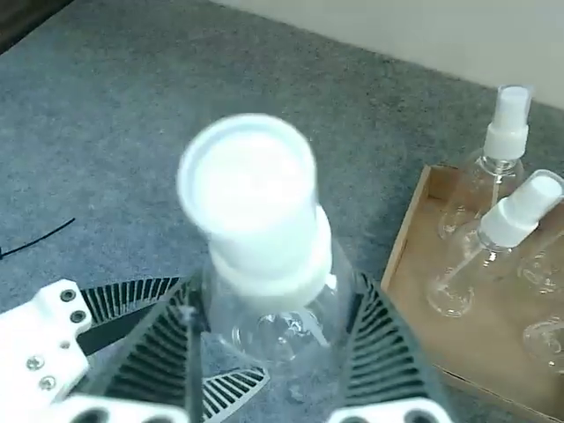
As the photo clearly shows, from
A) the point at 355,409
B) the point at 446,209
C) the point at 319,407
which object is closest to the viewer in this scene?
the point at 355,409

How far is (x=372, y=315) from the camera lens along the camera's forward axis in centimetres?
10.5

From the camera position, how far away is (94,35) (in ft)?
1.647

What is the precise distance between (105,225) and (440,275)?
293mm

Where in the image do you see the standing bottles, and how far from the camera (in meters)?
(493, 167), 0.259 meters

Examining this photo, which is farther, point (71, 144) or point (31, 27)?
point (31, 27)

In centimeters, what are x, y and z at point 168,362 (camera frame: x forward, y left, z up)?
(8.8, 2.7, -3.3)

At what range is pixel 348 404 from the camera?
0.080 m

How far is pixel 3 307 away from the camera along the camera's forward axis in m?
0.334

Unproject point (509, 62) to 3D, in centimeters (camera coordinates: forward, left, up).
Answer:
(39.6, -21.6, 14.9)

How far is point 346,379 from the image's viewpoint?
3.45 inches

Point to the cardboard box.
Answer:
(407,236)

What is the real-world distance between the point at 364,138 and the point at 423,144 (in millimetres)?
55

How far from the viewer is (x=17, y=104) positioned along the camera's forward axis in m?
0.456

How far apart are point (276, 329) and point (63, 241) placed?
12.79 inches

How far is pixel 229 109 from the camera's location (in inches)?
16.47

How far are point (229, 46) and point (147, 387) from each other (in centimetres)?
44.9

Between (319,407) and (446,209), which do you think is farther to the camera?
(446,209)

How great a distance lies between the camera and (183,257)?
1.116ft
